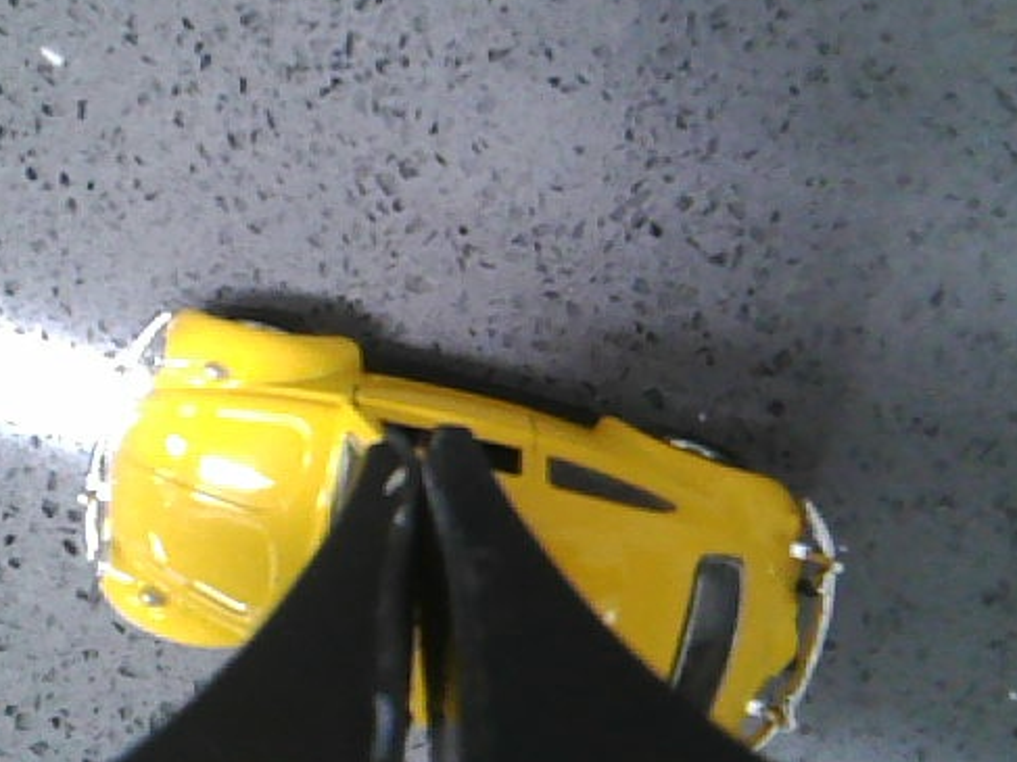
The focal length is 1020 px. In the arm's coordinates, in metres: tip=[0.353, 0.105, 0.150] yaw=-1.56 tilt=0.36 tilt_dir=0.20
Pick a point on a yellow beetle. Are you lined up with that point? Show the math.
Yellow beetle: pixel (694, 554)
Where the gripper would land: (453, 436)
Gap right in the picture ≈ 0.033 m
Gap up in the picture ≈ -0.011 m
Picture right, in the arm's axes = (cos(yaw), sin(yaw)) = (cos(-1.56), sin(-1.56)) = (0.011, -1.000)
Picture up, in the arm's axes = (-sin(yaw), cos(yaw)) = (1.000, 0.011)
Move = gap right × picture right + gap up × picture up = 0.033 × (0.011, -1.000) + (-0.011) × (1.000, 0.011) = (-0.011, -0.033) m
New position = tip + move = (0.353, 0.105) + (-0.011, -0.033) = (0.342, 0.072) m
Distance to move = √((-0.011)² + (-0.033)²) = 0.035 m
Lined up (within 0.02 m)? 0.035 ≥ 0.02, so no
